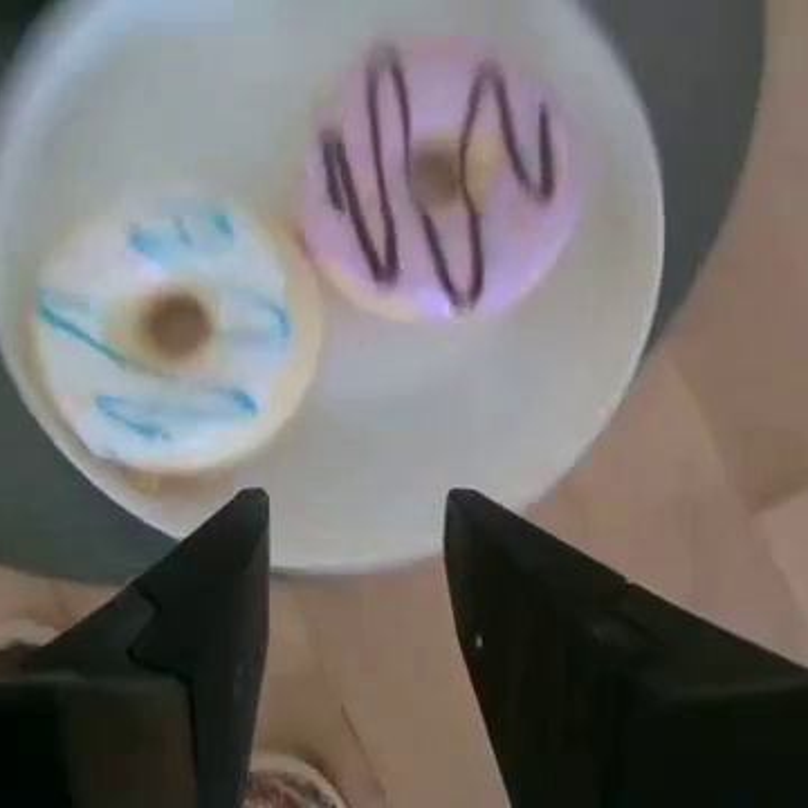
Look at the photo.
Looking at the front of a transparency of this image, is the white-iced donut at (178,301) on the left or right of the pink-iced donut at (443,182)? Left.
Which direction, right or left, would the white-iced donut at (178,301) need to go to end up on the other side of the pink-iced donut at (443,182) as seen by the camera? Right.
